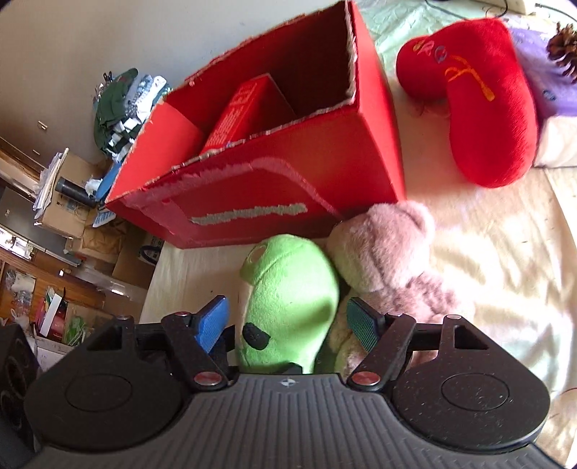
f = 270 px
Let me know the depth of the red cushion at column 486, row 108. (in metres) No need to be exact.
0.13
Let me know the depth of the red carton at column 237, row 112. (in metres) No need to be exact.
0.25
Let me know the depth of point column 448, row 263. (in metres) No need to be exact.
0.17
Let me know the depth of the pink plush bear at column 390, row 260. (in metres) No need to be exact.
0.15
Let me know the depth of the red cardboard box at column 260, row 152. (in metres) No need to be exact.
0.14
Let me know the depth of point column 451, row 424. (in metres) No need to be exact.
0.04
